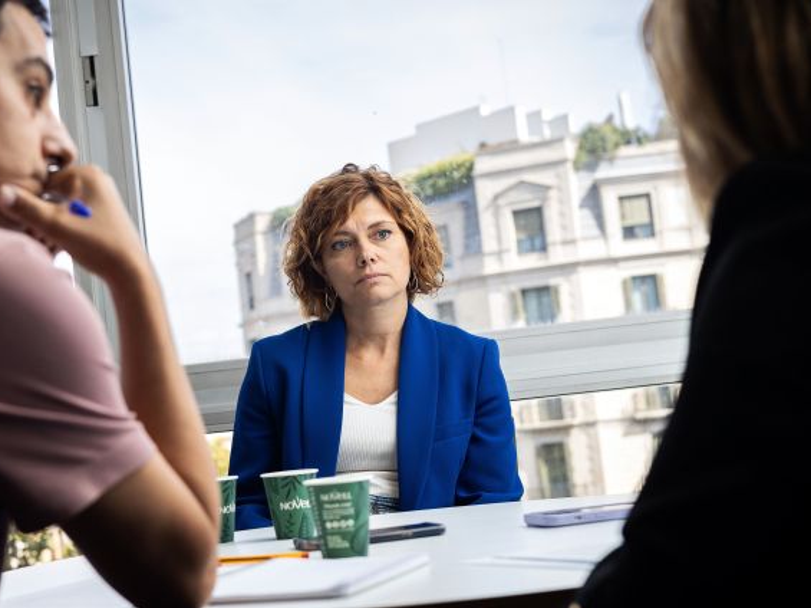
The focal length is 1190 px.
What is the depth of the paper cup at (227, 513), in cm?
201.2
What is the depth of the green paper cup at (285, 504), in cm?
194.1
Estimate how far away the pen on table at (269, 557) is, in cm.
169.0
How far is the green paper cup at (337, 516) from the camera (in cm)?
160.9
